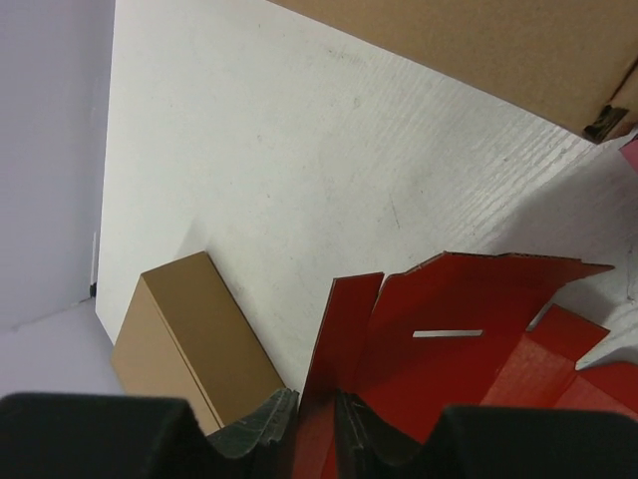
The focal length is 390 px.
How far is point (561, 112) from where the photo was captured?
0.282 feet

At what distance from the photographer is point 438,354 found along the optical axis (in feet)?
0.513

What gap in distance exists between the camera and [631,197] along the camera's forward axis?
0.133m

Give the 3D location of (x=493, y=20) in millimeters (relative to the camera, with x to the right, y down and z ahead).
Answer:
(41, -50, 89)

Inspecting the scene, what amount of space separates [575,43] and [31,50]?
41.7 cm

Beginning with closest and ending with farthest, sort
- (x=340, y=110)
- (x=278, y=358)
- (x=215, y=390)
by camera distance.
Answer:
(x=340, y=110), (x=215, y=390), (x=278, y=358)

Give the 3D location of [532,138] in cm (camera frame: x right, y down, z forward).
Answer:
(8.3, -3.8, 14.9)

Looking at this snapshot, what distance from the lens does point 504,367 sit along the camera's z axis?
174 millimetres

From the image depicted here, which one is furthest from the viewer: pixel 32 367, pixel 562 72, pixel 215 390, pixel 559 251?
pixel 32 367

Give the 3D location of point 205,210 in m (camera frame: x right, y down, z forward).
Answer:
(-0.103, -0.026, 0.365)

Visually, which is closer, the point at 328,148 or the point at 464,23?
the point at 464,23

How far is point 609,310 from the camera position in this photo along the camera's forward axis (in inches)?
5.86

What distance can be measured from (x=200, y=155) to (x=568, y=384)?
0.304m

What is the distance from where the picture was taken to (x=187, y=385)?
311 millimetres

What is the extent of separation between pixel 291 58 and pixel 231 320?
0.212 meters

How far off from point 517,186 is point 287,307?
202mm

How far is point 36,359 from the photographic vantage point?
0.675m

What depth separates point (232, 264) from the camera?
0.352 m

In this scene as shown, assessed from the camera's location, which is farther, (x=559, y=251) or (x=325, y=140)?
(x=325, y=140)

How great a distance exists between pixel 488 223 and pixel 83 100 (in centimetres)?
41.8

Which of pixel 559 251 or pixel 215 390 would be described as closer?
pixel 559 251

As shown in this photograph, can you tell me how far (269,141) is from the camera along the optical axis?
0.269 metres

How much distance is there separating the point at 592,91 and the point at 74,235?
2.028 ft
